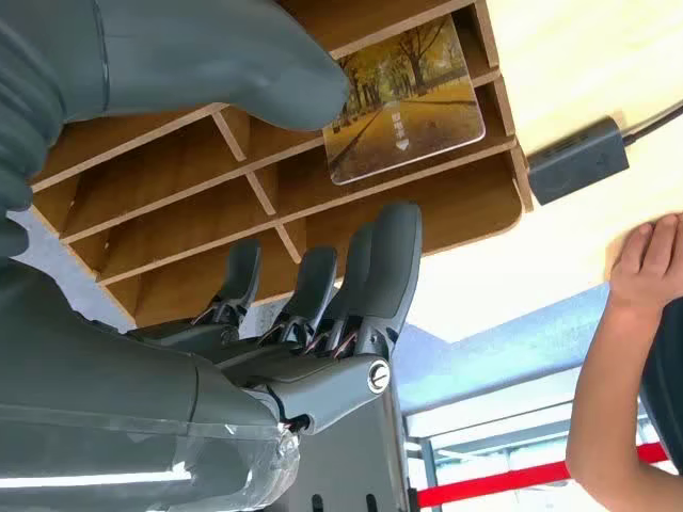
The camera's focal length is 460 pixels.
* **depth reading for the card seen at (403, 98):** 14.2 cm
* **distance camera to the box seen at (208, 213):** 19.4 cm
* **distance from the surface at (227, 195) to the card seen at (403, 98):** 8.8 cm
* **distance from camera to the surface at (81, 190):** 20.2 cm
